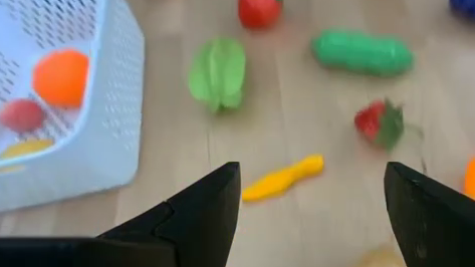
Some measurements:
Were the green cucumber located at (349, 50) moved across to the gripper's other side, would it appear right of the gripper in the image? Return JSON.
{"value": "no"}
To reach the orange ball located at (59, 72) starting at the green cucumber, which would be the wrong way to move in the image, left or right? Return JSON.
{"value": "right"}
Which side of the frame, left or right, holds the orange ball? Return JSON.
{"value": "left"}
